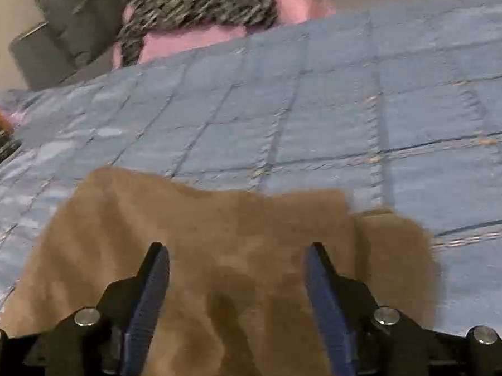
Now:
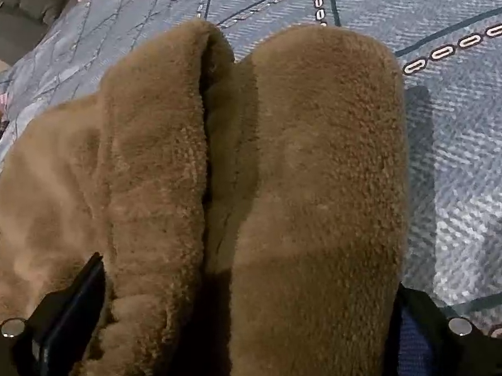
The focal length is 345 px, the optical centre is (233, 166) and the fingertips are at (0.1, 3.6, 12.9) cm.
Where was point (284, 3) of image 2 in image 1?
[346, 170]
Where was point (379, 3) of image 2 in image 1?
[420, 195]
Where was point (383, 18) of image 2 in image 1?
[421, 208]
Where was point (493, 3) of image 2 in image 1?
[494, 216]
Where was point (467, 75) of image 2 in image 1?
[468, 261]
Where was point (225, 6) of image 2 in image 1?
[291, 150]
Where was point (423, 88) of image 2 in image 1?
[441, 264]
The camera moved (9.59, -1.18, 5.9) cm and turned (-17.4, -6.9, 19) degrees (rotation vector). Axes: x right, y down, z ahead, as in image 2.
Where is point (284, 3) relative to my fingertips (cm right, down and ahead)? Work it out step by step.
Match in image 1: (346, 170)
Lens distortion: significant, but it mostly cancels in the depth
Without the rotation = (346, 170) rotated by (17.4, 6.9, -19) degrees = (379, 12)
Disparity in x = 379 − 284 = 95 px
Pixels from centre = 379 − 233 = 146 px
Depth = (focal length × move right − pixels from centre × move ahead) ÷ disparity = (345 × 9.59 − 146 × 5.9) ÷ 95 = (3308.55 − 861.4) ÷ 95 = 2447.15 ÷ 95 = 25.8 cm
Right of the camera ≈ 4.2 cm
Down from the camera ≈ -13.4 cm
Offset = (right, down, depth) − fingertips = (4.2, -13.4, 25.8) − (0.1, 3.6, 12.9) = (4.1, -17.0, 12.9) cm
Between the fingers? no
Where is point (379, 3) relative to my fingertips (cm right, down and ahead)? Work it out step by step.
Match in image 1: (420, 195)
Lens distortion: too large to triangulate
Estimated depth ≈ 18.8 cm
Right of the camera ≈ 9.3 cm
Down from the camera ≈ -10.4 cm
Offset = (right, down, depth) − fingertips = (9.3, -10.4, 18.8) − (0.1, 3.6, 12.9) = (9.2, -14.0, 5.9) cm
Between the fingers? no
